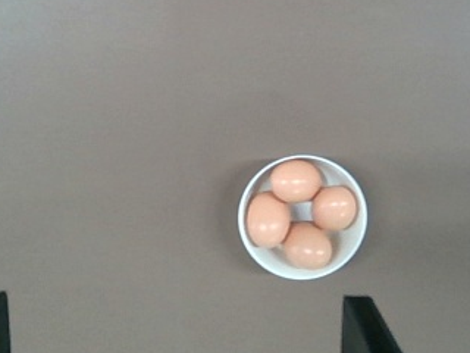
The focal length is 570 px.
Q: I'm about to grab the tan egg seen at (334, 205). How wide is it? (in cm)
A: About 4.2 cm
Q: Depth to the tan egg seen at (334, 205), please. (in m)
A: About 0.525 m
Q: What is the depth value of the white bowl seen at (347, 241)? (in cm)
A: About 54.0 cm
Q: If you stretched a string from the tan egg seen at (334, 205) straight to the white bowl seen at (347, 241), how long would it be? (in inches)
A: About 1.7 in
